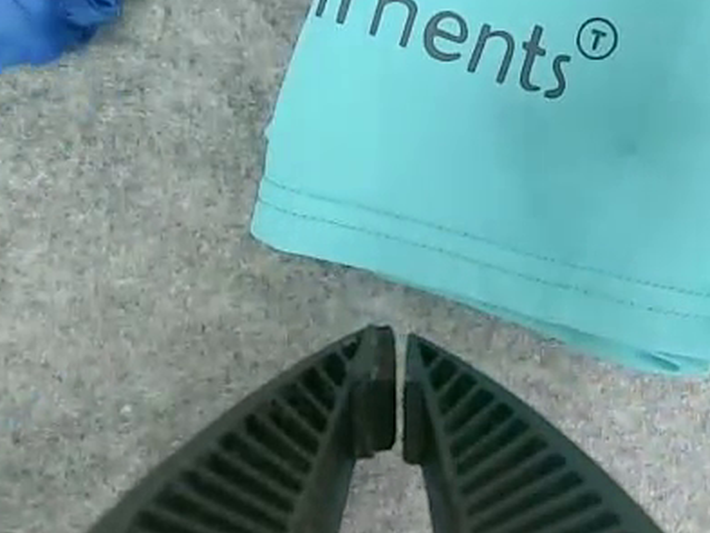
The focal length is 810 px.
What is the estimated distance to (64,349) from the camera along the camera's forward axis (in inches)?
10.63

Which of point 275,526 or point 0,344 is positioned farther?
point 0,344

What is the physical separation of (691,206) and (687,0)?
0.188 feet

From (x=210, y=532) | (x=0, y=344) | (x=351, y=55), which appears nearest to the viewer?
(x=210, y=532)

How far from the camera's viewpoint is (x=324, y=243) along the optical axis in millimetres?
222

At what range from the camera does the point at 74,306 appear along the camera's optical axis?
269 millimetres

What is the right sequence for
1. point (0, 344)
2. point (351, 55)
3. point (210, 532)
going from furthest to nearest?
point (0, 344), point (351, 55), point (210, 532)

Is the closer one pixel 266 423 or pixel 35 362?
pixel 266 423

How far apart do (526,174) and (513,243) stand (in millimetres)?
20

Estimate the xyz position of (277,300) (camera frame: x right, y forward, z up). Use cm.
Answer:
(-2.5, 27.5, -1.1)

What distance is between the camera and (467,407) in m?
0.115

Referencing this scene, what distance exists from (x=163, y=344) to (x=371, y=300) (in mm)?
68

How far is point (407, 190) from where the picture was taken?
0.221m

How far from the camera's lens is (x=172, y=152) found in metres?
0.265

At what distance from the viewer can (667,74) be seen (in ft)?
0.706

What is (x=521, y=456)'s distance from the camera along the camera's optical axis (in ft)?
0.342

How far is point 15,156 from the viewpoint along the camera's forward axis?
26.1 centimetres

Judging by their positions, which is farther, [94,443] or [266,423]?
[94,443]

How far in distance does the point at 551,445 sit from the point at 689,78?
0.149 m

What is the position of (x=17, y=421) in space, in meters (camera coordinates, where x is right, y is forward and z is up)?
(-0.104, 0.271, -0.048)

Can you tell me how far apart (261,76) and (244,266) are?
62mm

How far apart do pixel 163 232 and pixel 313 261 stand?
4.8cm

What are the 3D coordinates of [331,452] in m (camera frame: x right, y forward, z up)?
(-0.003, 0.111, -0.025)
